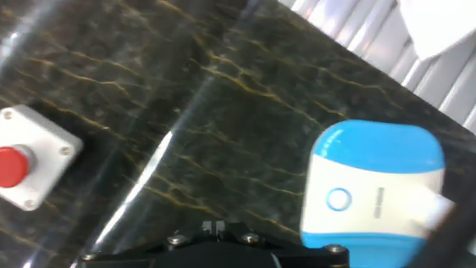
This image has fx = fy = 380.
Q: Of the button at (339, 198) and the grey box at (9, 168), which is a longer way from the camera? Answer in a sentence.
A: Between the button at (339, 198) and the grey box at (9, 168), the more distant from the lens is the button.
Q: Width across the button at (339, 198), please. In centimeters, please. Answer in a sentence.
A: Side to side, the width of the button at (339, 198) is about 2.7 centimeters.
